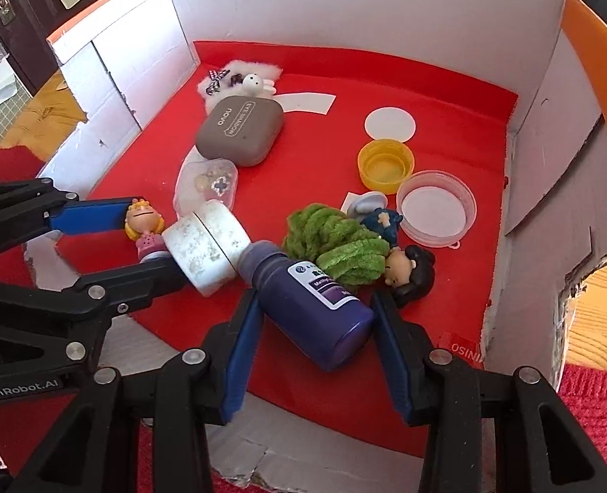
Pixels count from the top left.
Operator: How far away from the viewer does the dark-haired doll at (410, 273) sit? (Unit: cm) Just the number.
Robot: 11.8
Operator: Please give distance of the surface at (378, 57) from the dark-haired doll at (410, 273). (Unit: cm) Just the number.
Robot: 14.1
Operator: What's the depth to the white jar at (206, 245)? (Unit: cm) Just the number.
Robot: 12.0
